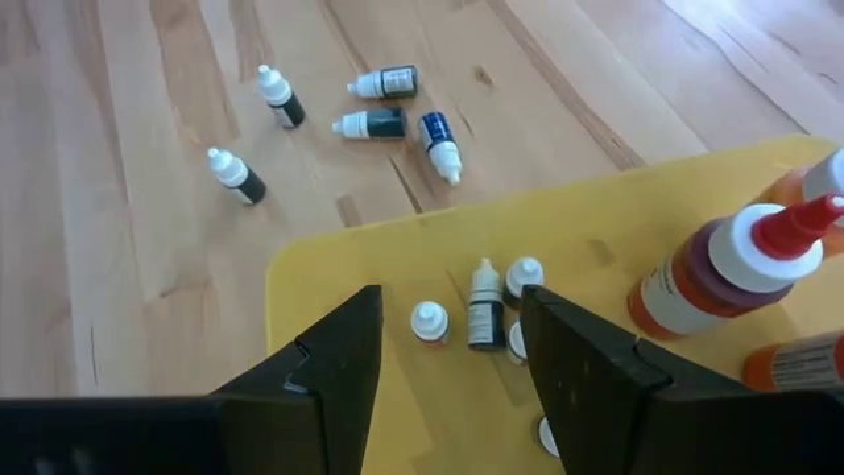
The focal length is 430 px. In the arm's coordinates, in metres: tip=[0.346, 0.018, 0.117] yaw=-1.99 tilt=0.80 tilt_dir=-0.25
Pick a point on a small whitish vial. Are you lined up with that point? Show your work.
Small whitish vial: at (383, 123)
Where the gripper would land if lowered vertically: (482, 370)
Gap right in the image ≈ -0.054 m
Gap up in the image ≈ 0.150 m
Image right, in the arm's axes = (cos(yaw), sin(yaw)) = (cos(-1.99), sin(-1.99)) = (-0.407, -0.913)
Image up, in the arm's axes = (-sin(yaw), cos(yaw)) = (0.913, -0.407)
Move = gap right × image right + gap up × image up = -0.054 × (-0.407, -0.913) + 0.150 × (0.913, -0.407) = (0.159, -0.012) m
New position = tip + move = (0.346, 0.018) + (0.159, -0.012) = (0.505, 0.006) m
Distance to move = √(0.159² + (-0.012)²) = 0.159 m
Lined up (within 0.02 m)? 0.159 ≥ 0.02, so no
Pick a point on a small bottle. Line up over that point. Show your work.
Small bottle: at (235, 176)
Where the gripper would land if lowered vertically: (482, 370)
Gap right in the image ≈ -0.138 m
Gap up in the image ≈ 0.108 m
Image right, in the arm's axes = (cos(yaw), sin(yaw)) = (cos(-1.99), sin(-1.99)) = (-0.407, -0.913)
Image up, in the arm's axes = (-sin(yaw), cos(yaw)) = (0.913, -0.407)
Move = gap right × image right + gap up × image up = -0.138 × (-0.407, -0.913) + 0.108 × (0.913, -0.407) = (0.155, 0.082) m
New position = tip + move = (0.346, 0.018) + (0.155, 0.082) = (0.501, 0.100) m
Distance to move = √(0.155² + 0.082²) = 0.175 m
Lined up before the move (within 0.02 m)? 0.175 ≥ 0.02, so no
